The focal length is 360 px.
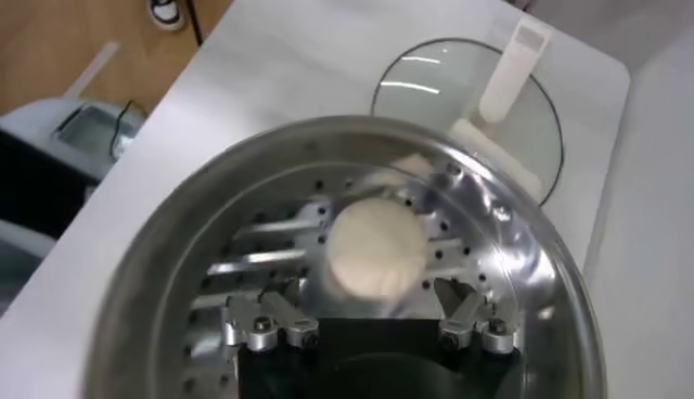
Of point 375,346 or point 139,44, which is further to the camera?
point 139,44

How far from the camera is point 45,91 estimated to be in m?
1.189

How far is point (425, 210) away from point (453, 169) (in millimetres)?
50

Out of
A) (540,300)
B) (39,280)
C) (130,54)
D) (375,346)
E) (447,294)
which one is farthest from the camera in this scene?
(130,54)

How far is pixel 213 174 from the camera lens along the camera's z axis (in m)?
0.217

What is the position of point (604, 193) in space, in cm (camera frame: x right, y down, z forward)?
(36.4, -1.5, 51.3)

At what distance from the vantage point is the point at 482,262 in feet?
0.946

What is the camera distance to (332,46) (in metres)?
0.511

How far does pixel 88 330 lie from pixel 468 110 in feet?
1.763

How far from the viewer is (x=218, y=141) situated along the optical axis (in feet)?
1.482

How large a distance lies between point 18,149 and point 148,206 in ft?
1.622

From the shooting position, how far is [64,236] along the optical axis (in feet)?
1.306

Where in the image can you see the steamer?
(521, 260)

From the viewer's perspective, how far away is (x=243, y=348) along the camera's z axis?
14.5 cm

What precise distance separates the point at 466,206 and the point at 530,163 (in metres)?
0.280

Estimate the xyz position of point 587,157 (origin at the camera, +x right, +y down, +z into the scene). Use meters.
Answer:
(0.346, -0.067, 0.523)

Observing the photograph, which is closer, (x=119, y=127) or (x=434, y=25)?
(x=434, y=25)

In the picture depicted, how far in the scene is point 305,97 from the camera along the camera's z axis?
19.05 inches
